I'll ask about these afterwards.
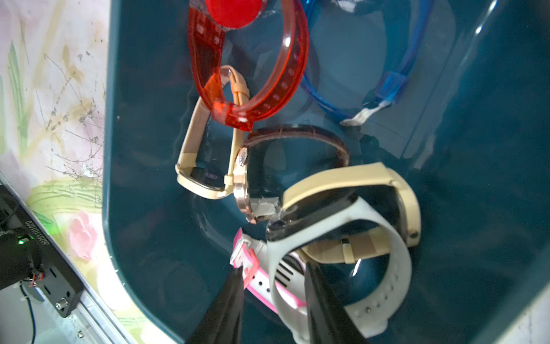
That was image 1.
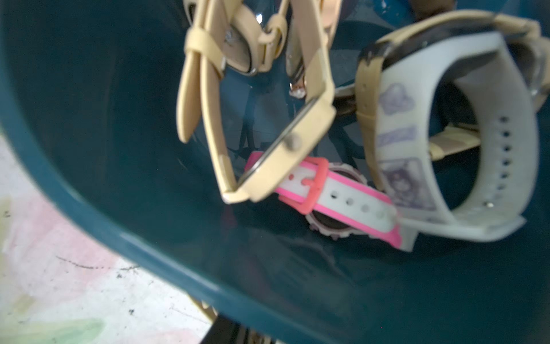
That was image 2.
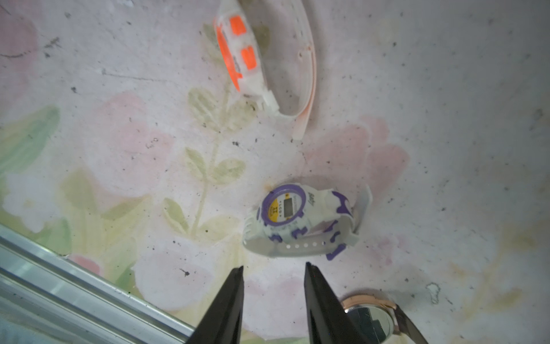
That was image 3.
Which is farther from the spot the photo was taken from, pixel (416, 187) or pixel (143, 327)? pixel (143, 327)
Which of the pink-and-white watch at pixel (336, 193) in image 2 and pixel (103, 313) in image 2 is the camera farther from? pixel (103, 313) in image 2
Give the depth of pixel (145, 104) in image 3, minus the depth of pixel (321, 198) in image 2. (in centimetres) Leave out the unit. 4.7
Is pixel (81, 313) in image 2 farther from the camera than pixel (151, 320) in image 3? no
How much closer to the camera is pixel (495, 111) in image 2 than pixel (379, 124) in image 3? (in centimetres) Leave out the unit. 3.2
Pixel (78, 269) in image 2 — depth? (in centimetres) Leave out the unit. 10.9
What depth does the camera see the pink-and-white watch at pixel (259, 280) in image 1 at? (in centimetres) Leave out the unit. 11.0
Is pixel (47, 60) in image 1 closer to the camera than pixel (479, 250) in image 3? no
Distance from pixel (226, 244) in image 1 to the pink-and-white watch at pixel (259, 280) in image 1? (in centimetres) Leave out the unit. 5.5
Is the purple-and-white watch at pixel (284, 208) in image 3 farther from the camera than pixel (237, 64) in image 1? no
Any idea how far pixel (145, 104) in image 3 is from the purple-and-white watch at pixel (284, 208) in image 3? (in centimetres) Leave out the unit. 9.8
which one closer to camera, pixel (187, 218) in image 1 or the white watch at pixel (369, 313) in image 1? white watch at pixel (369, 313) in image 1
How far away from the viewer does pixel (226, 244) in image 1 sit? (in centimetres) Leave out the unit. 15.7
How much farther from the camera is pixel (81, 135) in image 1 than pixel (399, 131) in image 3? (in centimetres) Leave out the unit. 10.0
